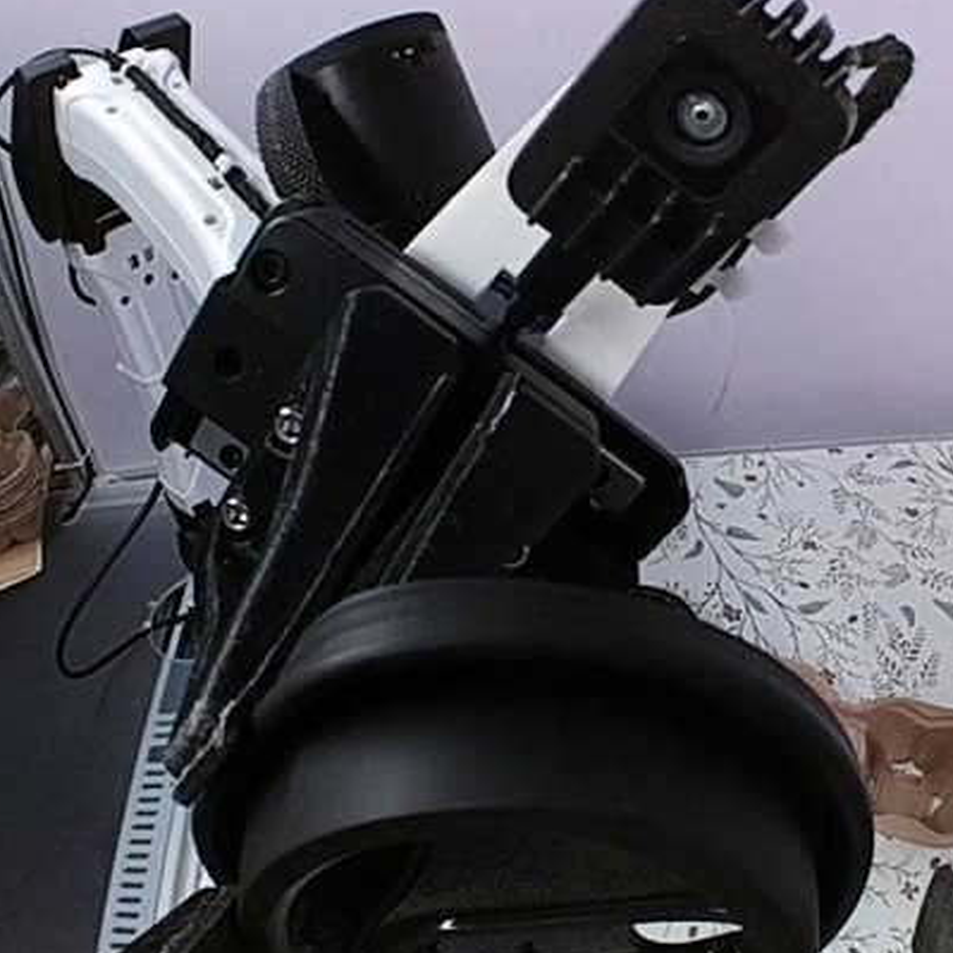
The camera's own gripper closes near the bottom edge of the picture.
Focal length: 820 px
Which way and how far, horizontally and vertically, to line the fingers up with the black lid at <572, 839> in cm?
left by 0.2 cm, up by 3.0 cm
